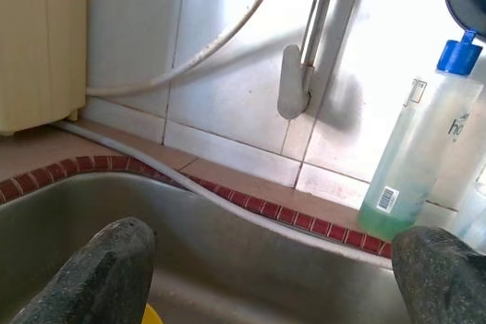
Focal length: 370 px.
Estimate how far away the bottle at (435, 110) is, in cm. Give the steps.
Real size ~ 20.9 cm
Edges: (377, 236), (472, 31)
Size in pixels = sqrt((472 - 377)**2 + (236 - 31)**2) = 226 px
Distance = focal length * real size / size in pixels = 370 * 20.9 / 226 = 34.2 cm
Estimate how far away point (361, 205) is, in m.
0.426
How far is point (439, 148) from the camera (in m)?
0.354
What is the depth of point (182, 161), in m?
0.474
